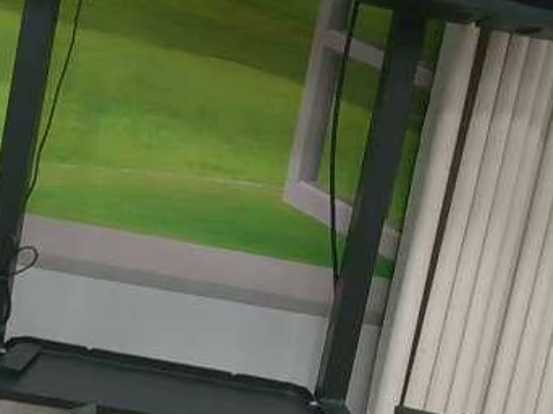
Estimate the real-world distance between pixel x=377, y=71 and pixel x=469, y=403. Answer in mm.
555 mm

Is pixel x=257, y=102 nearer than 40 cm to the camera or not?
No

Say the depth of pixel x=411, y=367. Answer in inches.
39.0 in

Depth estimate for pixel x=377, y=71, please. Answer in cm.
109.2 cm

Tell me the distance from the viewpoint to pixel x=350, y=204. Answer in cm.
108.3 cm

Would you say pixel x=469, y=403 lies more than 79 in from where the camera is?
No

